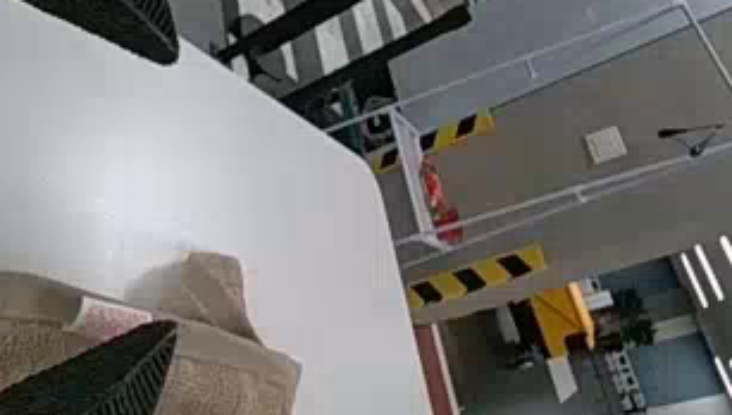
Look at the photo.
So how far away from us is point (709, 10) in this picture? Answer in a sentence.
Point (709, 10) lies at roughly 1.91 meters from the camera.
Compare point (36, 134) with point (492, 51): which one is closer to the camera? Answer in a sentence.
Checking point (36, 134) against point (492, 51), the one with less depth is point (36, 134).
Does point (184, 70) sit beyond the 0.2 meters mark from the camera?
yes
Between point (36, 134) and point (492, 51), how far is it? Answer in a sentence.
Taking depth into account, point (492, 51) and point (36, 134) are 2.24 meters apart.
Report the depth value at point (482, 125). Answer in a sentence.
In camera coordinates, point (482, 125) has a depth of 2.19 meters.
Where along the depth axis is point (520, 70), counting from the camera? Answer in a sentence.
Relative to the camera, point (520, 70) sits at a depth of 2.15 meters.
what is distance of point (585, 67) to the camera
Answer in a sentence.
The picture puts point (585, 67) at a depth of 2.07 meters.
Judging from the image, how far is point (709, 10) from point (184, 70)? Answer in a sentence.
Measured point to point, point (709, 10) and point (184, 70) are 2.23 meters apart.
